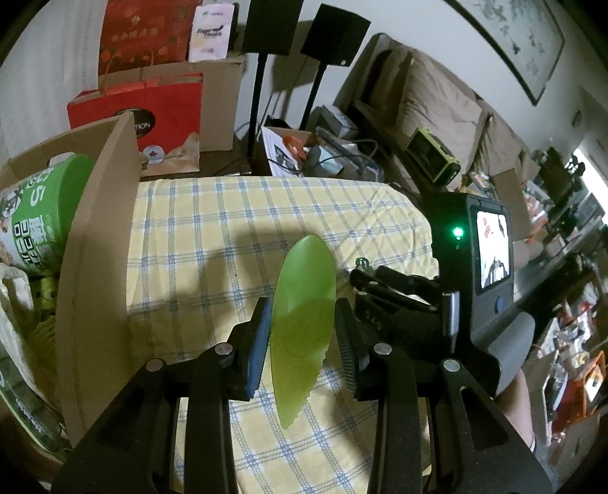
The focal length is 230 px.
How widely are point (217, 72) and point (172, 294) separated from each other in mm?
496

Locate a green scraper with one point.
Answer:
[303, 327]

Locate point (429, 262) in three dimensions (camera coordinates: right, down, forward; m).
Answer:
(0.180, 0.024, 0.295)

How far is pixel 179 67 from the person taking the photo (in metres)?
0.354

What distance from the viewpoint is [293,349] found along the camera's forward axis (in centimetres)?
11.1

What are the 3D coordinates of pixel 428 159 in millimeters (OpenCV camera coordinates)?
(317, -215, 501)

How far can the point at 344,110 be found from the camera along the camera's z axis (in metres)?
0.913

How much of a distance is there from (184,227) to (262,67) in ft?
2.081

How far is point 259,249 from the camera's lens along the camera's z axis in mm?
235

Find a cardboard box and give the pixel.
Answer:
(95, 243)

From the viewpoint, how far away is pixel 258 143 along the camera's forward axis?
0.583 meters

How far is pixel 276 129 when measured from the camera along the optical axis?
63.0 cm

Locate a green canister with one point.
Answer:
(42, 213)

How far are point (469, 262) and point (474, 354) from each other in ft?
0.154

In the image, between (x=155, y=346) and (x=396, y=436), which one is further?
(x=155, y=346)

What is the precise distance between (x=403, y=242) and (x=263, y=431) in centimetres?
28.1

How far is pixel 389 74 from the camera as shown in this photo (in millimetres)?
703

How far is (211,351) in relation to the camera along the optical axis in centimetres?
7.5

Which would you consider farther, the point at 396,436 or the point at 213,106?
the point at 213,106

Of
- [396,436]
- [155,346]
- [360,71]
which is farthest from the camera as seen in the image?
[360,71]
